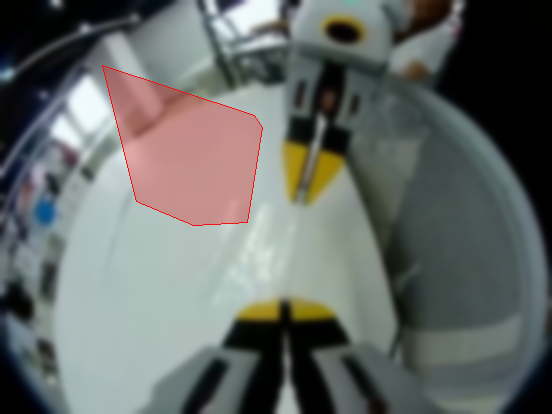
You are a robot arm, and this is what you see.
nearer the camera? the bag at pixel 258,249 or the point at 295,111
point at 295,111
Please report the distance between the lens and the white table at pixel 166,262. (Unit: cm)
29.8
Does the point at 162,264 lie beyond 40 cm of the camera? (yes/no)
No.
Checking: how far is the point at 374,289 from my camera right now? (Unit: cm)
19.7
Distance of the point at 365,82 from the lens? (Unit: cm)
12.2
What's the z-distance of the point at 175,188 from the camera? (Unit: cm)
40.8
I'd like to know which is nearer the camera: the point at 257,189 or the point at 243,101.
point at 257,189
